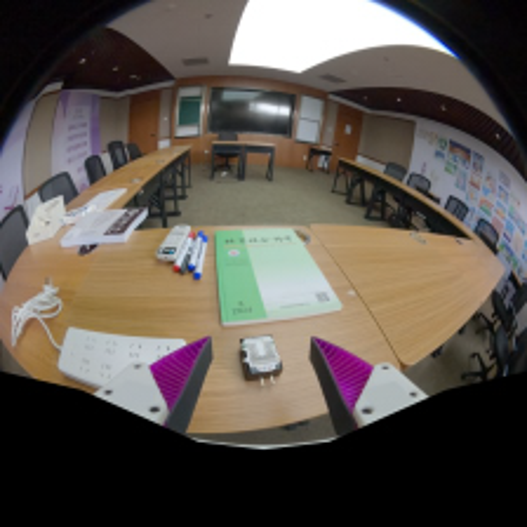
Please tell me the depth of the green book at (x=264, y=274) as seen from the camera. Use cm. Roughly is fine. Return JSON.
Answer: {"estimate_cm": 39}
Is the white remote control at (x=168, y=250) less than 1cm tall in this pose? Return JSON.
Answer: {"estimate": false}
